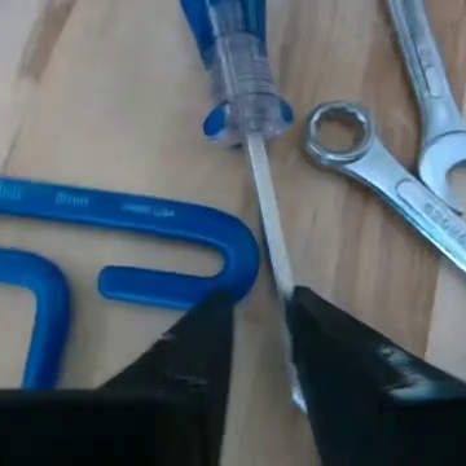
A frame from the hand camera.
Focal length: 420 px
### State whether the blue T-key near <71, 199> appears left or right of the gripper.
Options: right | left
left

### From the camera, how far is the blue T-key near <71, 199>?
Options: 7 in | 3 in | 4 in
4 in

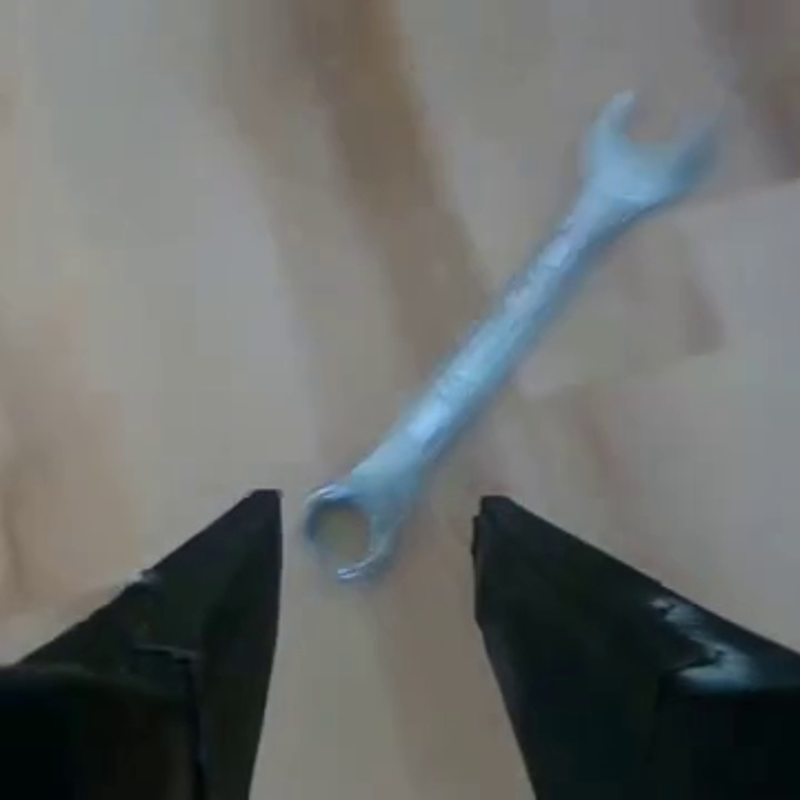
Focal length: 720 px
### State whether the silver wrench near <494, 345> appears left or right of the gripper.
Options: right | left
right

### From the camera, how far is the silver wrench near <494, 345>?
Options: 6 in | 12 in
6 in

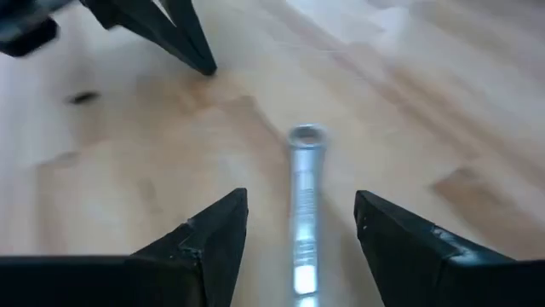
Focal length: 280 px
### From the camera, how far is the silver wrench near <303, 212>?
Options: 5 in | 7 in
5 in

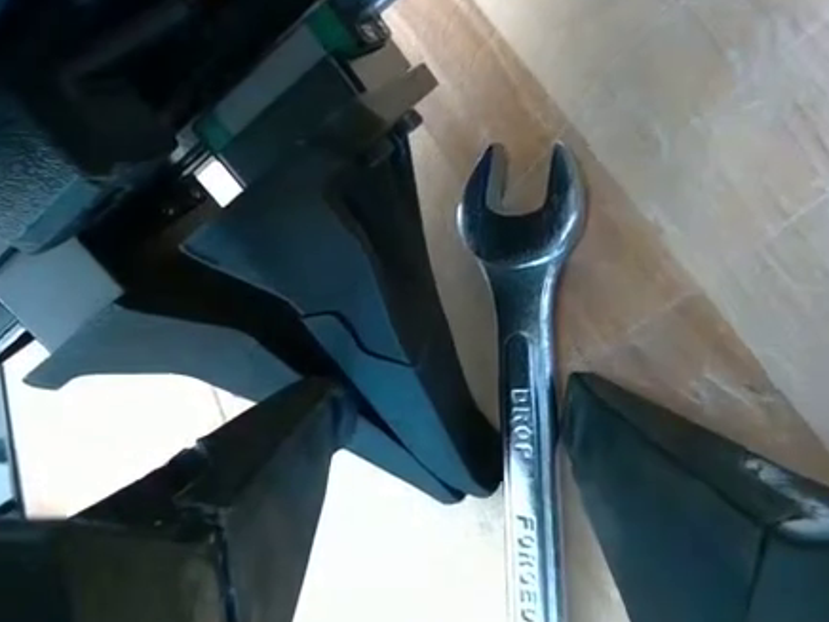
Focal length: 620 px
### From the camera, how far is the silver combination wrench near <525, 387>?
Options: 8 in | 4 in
4 in

